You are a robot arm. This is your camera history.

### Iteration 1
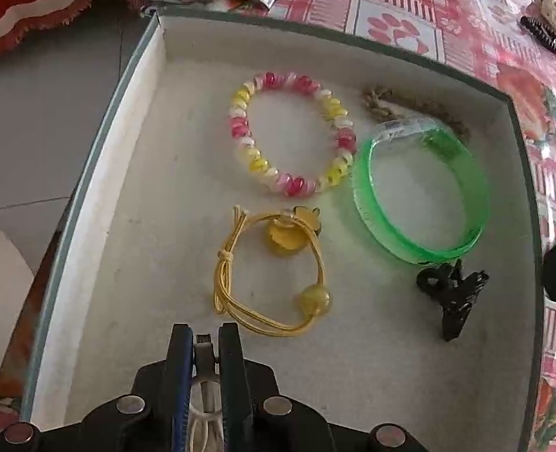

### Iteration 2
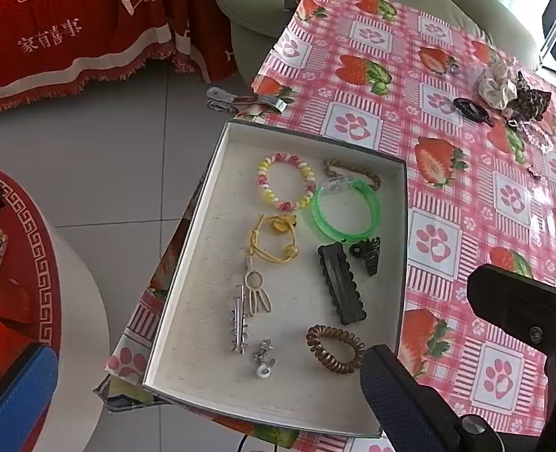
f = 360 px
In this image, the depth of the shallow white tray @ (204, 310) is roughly 32.7 centimetres.
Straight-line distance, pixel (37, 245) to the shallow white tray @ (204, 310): 41.3 centimetres.
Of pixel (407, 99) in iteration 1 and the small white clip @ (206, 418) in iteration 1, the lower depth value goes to the small white clip @ (206, 418) in iteration 1.
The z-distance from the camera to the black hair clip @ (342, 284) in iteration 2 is 34.9 centimetres.
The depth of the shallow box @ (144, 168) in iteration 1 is 16.2 centimetres.
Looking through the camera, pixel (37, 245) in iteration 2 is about 53.6 centimetres away.
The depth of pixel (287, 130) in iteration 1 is 17.7 centimetres.
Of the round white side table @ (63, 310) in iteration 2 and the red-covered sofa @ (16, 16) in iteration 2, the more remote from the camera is the red-covered sofa.
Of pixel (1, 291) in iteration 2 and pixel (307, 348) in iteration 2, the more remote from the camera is pixel (1, 291) in iteration 2.
